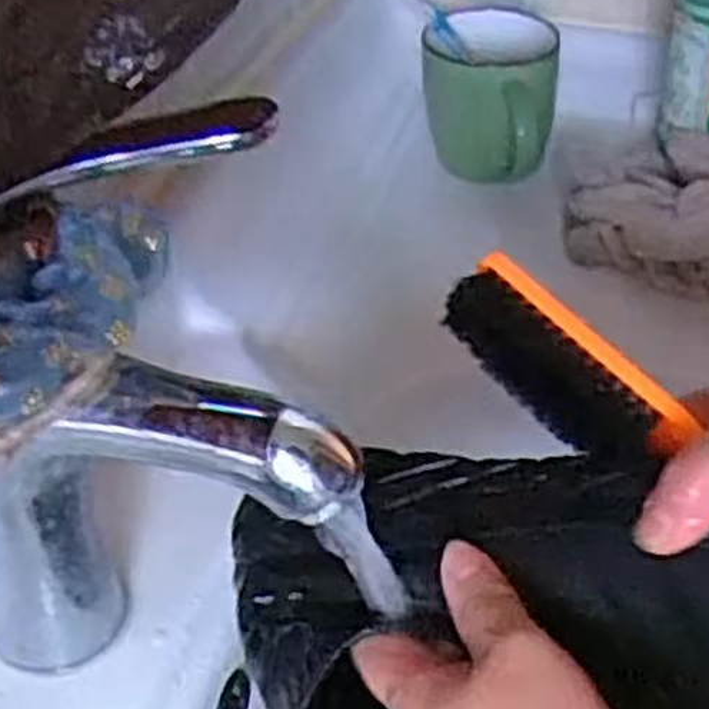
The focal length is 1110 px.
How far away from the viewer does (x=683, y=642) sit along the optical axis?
1.101ft

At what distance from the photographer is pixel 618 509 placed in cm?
34.7

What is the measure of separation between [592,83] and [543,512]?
49.7cm

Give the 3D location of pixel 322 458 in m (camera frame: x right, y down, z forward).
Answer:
(-0.009, 0.031, 0.338)

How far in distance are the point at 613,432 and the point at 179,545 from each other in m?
0.185

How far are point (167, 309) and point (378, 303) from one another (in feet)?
0.424

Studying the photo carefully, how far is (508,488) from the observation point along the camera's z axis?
1.241ft

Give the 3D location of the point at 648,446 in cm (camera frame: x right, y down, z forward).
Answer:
(9.7, 3.1, 35.7)

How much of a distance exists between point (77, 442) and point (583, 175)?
1.396 ft

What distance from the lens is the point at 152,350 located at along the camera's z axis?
1.856 ft

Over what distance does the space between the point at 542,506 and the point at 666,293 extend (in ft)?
0.977

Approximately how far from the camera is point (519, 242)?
0.683m

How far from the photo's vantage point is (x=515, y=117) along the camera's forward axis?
66.8 cm

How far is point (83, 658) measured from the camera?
0.437m

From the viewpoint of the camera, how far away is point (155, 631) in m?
0.445

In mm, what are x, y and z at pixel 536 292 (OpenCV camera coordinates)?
(63, -21, 376)

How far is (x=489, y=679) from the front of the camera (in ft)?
1.030
